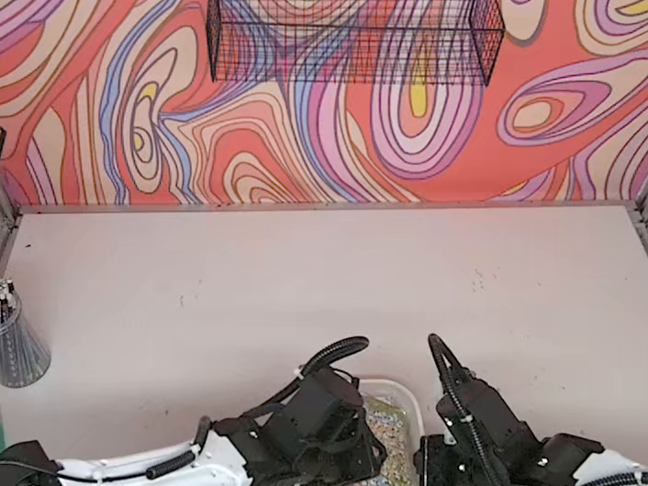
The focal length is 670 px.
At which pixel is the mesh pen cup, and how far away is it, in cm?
(23, 357), 96.3 cm
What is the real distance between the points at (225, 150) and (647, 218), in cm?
79.4
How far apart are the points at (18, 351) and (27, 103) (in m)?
0.415
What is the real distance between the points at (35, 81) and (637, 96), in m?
0.969
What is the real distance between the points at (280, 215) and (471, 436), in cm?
67.3
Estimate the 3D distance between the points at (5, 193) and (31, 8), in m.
0.366
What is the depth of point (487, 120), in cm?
113.5
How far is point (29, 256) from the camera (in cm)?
117.9
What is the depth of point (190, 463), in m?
0.558
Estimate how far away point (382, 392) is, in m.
0.941
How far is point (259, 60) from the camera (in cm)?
103.9
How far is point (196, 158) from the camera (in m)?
1.184
